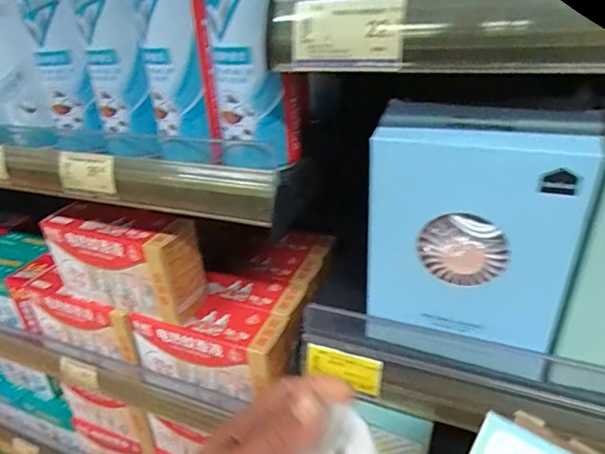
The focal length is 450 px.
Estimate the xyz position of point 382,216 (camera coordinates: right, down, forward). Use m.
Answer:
(0.059, -0.008, 0.337)

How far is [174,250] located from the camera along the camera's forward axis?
0.46 meters

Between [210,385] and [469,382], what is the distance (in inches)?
11.14

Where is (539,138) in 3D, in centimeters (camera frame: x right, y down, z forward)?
(14.3, -5.4, 28.0)

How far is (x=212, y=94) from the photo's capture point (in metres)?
0.35

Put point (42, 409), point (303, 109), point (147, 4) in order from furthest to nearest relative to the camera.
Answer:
point (42, 409) > point (303, 109) > point (147, 4)

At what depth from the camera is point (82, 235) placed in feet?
1.60

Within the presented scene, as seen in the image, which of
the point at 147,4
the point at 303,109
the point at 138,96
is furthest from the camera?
the point at 303,109

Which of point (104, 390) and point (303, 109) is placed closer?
point (303, 109)

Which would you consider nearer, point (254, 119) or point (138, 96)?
point (254, 119)

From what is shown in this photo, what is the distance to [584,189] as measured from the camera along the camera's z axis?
274 mm

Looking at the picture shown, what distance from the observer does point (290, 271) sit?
0.58 metres

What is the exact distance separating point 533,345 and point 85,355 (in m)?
0.53

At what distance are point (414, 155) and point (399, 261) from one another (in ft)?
0.30

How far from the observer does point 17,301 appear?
24.23 inches

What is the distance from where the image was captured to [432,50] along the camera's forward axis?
25.6cm

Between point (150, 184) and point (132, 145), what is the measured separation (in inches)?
1.62

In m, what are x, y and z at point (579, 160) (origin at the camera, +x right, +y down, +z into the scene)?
(0.159, -0.038, 0.268)

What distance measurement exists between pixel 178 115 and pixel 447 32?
21.4cm

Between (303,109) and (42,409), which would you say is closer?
(303,109)

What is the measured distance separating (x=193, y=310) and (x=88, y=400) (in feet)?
0.99

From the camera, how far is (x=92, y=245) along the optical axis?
0.48 m

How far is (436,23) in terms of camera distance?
0.25 meters
